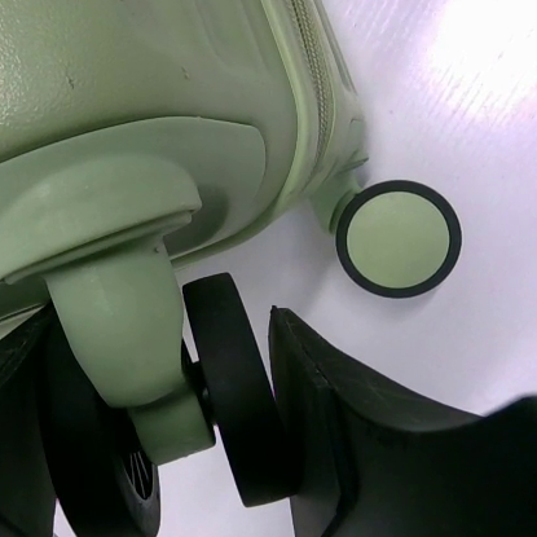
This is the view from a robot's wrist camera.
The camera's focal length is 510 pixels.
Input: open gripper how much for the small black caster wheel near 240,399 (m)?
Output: about 0.014 m
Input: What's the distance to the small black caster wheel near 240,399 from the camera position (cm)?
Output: about 10.6 cm
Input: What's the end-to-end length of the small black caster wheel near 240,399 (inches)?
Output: about 2.0 in
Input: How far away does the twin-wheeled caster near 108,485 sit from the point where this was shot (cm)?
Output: about 10.3 cm
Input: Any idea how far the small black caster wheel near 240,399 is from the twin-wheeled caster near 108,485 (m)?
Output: about 0.032 m
